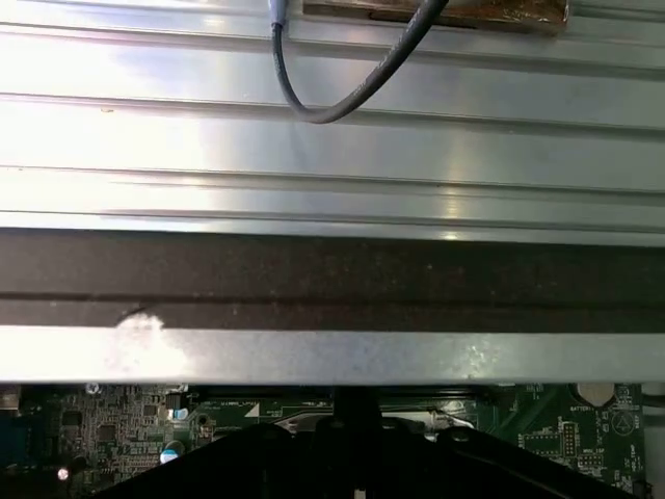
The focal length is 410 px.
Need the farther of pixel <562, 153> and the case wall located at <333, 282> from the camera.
pixel <562, 153>
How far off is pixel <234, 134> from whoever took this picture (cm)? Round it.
24
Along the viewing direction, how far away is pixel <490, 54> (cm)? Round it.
25
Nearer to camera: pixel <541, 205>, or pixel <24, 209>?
pixel <24, 209>
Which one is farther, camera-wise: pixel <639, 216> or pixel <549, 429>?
pixel <639, 216>
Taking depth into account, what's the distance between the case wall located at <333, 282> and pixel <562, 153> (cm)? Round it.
27
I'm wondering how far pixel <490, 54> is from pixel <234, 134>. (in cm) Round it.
16
